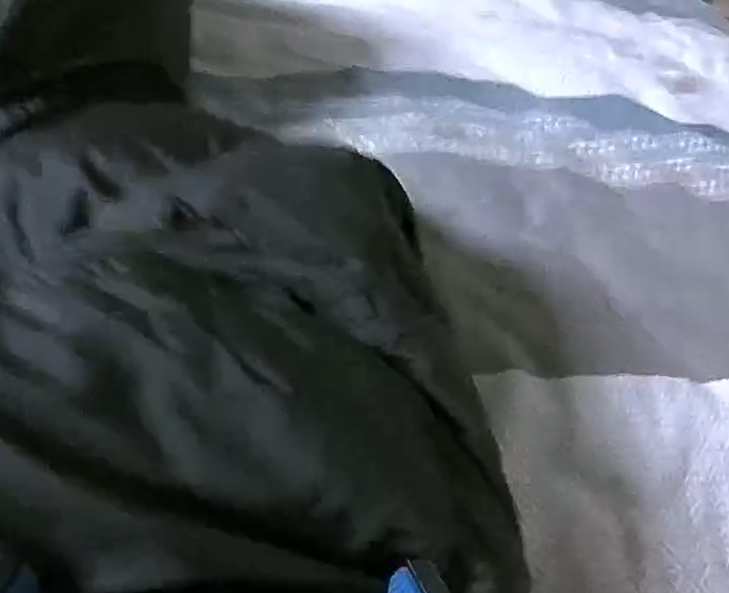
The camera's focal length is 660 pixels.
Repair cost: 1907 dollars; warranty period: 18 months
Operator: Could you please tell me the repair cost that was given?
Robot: The repair cost is 1907 dollars.
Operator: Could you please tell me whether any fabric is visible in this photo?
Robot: Yes, there is.
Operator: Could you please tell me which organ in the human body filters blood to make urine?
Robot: The kidney
Operator: Report the depth value at the spot at pixel (x=709, y=12). [metres]
Robot: 0.806 meters
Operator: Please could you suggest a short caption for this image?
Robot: Dark garment on pale fabric
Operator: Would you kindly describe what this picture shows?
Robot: A dark, shiny, wrinkled piece of clothing or fabric lies on white and grey cloth, with a bit of blue at the bottom edge.
